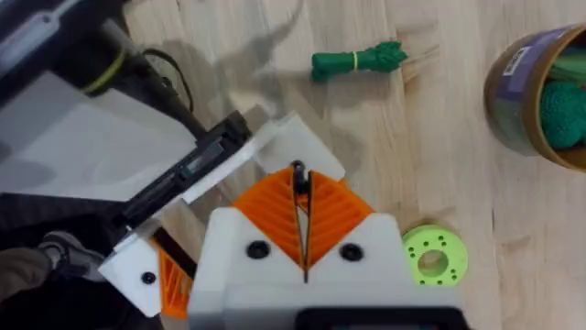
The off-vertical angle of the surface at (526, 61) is 5°.
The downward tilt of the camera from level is 76°.
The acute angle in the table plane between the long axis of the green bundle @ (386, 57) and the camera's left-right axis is 10°.
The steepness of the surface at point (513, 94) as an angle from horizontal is 86°.
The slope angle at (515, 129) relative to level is 83°.
